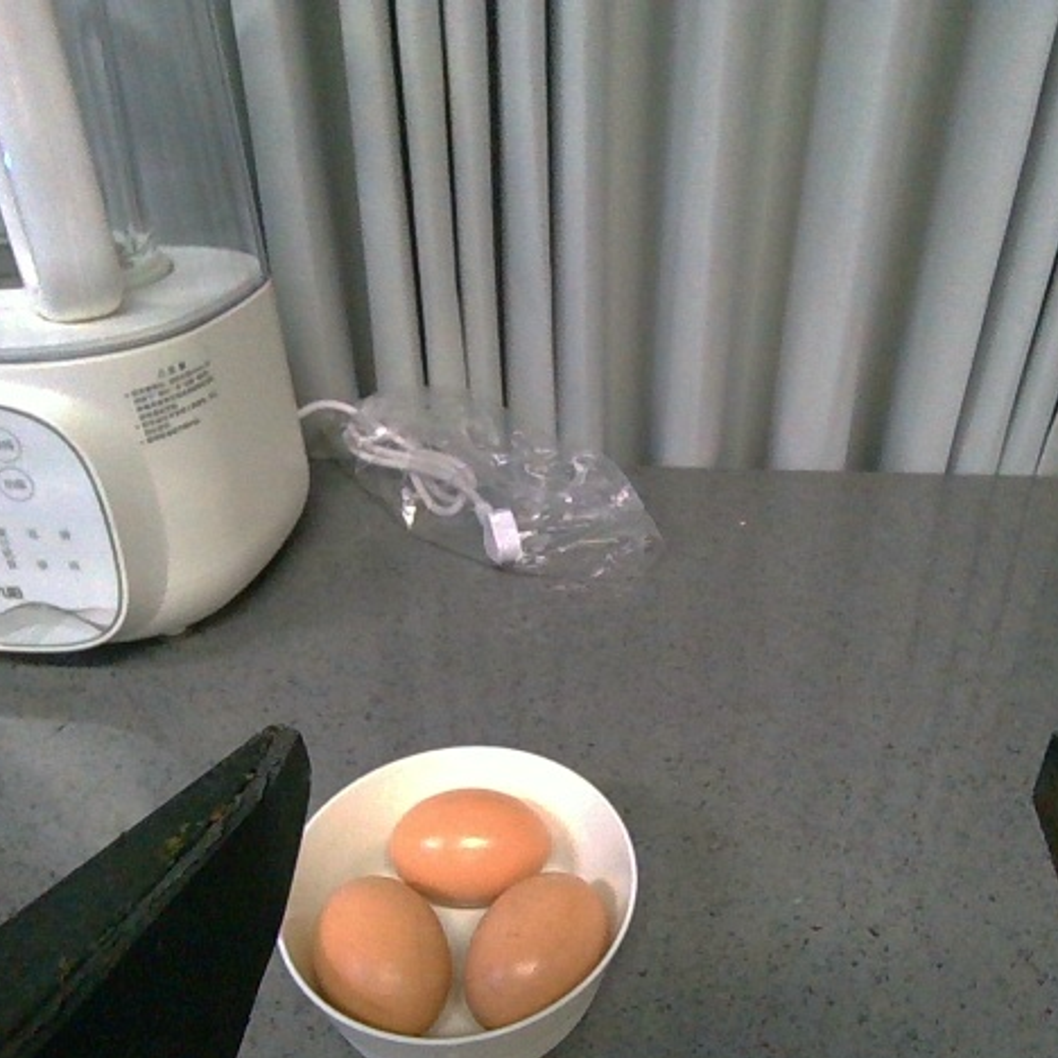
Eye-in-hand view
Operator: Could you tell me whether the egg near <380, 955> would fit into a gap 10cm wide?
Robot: yes
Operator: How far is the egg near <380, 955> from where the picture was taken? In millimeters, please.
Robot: 276mm
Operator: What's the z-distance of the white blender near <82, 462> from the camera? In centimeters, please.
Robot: 38.9cm
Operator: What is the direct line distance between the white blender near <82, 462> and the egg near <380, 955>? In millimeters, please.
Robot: 253mm
